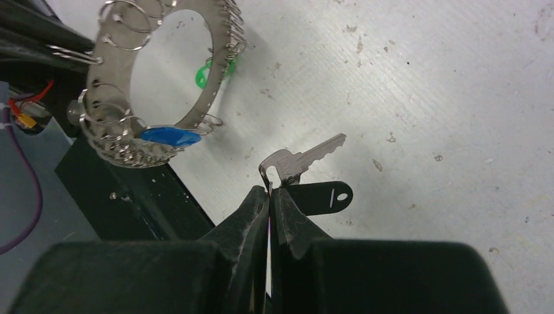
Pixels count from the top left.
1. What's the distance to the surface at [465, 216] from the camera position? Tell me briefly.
From the viewpoint of this photo, the surface at [465, 216] is 21.2 cm away.
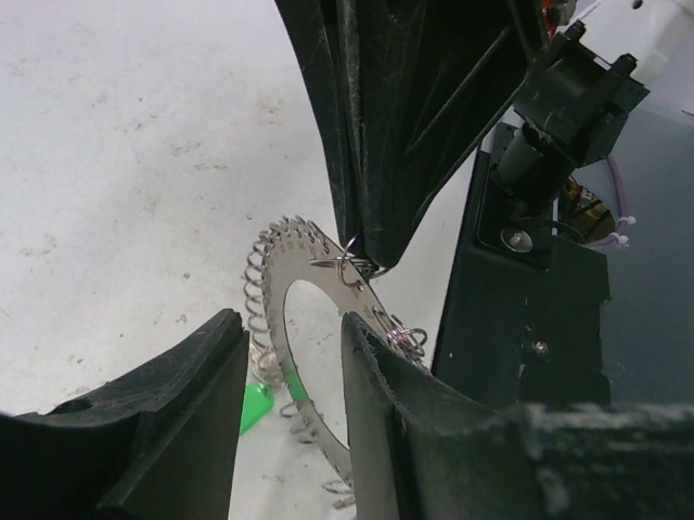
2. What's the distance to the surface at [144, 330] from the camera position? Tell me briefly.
From the viewpoint of this photo, the surface at [144, 330] is 31.2 cm away.
